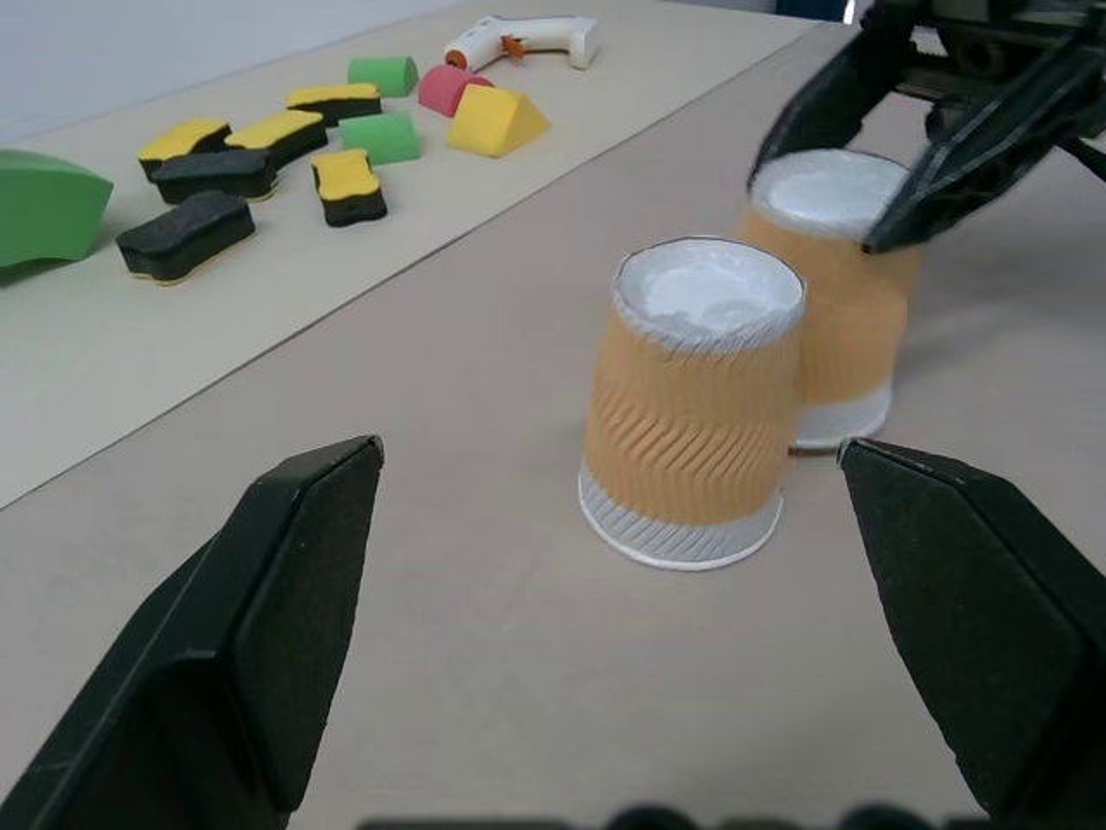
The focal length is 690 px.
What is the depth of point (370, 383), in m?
0.292
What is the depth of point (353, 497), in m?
0.091
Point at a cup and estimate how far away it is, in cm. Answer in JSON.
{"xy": [697, 376], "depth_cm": 18.0}
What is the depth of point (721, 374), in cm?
18.0
